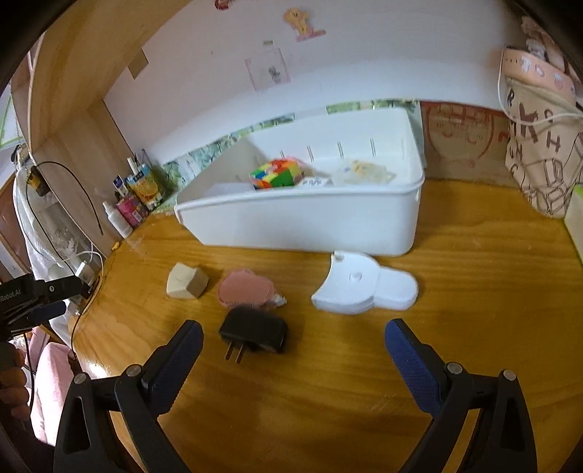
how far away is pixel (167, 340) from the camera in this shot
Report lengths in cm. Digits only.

22.9

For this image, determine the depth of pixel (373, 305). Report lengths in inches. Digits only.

7.0

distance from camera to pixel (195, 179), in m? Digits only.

0.313

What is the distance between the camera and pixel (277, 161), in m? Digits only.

0.316

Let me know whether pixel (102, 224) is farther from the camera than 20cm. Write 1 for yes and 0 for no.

1

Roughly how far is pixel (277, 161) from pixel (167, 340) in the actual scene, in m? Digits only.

0.291

